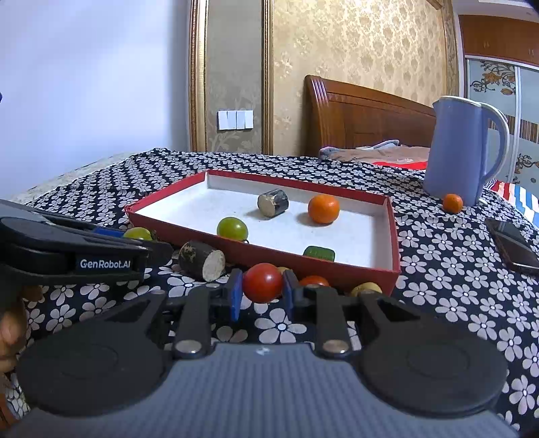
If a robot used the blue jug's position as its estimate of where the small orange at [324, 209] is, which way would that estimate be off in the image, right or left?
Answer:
Right
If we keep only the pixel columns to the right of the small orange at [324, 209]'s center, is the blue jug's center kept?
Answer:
Yes
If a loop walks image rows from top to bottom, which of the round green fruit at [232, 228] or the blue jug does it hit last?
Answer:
The round green fruit
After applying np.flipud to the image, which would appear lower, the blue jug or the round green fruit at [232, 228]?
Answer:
The blue jug
